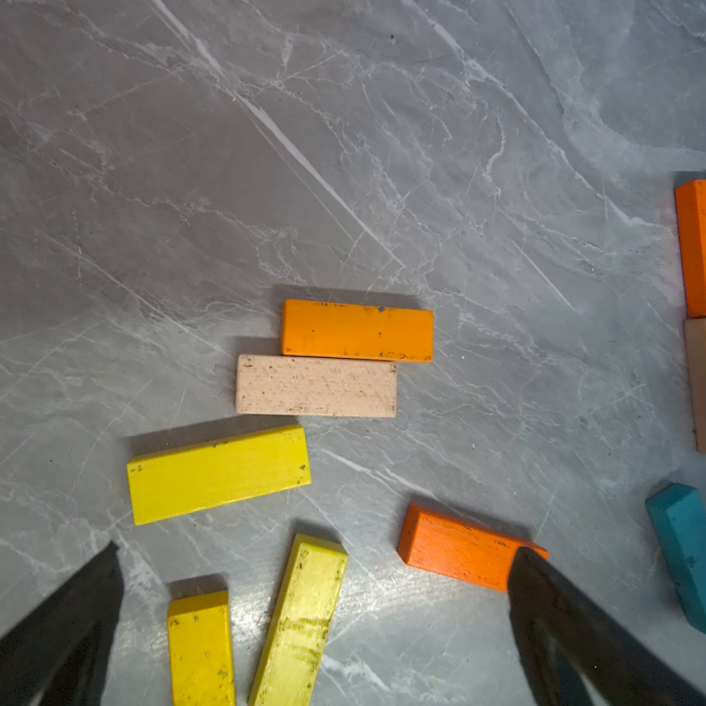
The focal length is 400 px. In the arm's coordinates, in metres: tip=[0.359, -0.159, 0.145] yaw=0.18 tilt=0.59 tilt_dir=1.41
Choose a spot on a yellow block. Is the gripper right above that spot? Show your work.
Yellow block: at (203, 476)
Spot straight below the gripper: (272, 470)
Gap right in the picture: about -0.034 m
Gap up in the picture: about -0.002 m
Picture right, in the arm's axes = (cos(yaw), sin(yaw)) = (cos(0.18), sin(0.18)) = (0.984, 0.179)
Picture up, in the arm's axes = (-sin(yaw), cos(yaw)) = (-0.179, 0.984)
Move = gap right * picture right + gap up * picture up = -0.034 * (0.984, 0.179) + (-0.002) * (-0.179, 0.984) = (-0.033, -0.008) m
New position = tip + move = (0.359, -0.159) + (-0.033, -0.008) = (0.326, -0.167) m
Length of the move = sqrt((-0.033)^2 + (-0.008)^2) = 0.034 m
Lined up (within 0.02 m)? 0.034 >= 0.02, so no
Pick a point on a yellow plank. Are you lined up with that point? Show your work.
Yellow plank: at (196, 616)
Spot straight below the gripper: (272, 470)
Gap right in the picture: about -0.036 m
Gap up in the picture: about -0.066 m
Picture right, in the arm's axes = (cos(yaw), sin(yaw)) = (cos(0.18), sin(0.18)) = (0.984, 0.179)
Picture up, in the arm's axes = (-sin(yaw), cos(yaw)) = (-0.179, 0.984)
Move = gap right * picture right + gap up * picture up = -0.036 * (0.984, 0.179) + (-0.066) * (-0.179, 0.984) = (-0.024, -0.071) m
New position = tip + move = (0.359, -0.159) + (-0.024, -0.071) = (0.335, -0.230) m
Length of the move = sqrt((-0.024)^2 + (-0.071)^2) = 0.075 m
Lined up (within 0.02 m)? 0.075 >= 0.02, so no
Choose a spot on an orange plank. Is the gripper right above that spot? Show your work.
Orange plank: at (450, 548)
Spot straight below the gripper: (272, 470)
Gap right in the picture: about 0.100 m
Gap up in the picture: about -0.046 m
Picture right, in the arm's axes = (cos(yaw), sin(yaw)) = (cos(0.18), sin(0.18)) = (0.984, 0.179)
Picture up, in the arm's axes = (-sin(yaw), cos(yaw)) = (-0.179, 0.984)
Move = gap right * picture right + gap up * picture up = 0.100 * (0.984, 0.179) + (-0.046) * (-0.179, 0.984) = (0.107, -0.027) m
New position = tip + move = (0.359, -0.159) + (0.107, -0.027) = (0.466, -0.186) m
Length of the move = sqrt(0.107^2 + (-0.027)^2) = 0.110 m
Lined up (within 0.02 m)? 0.110 >= 0.02, so no
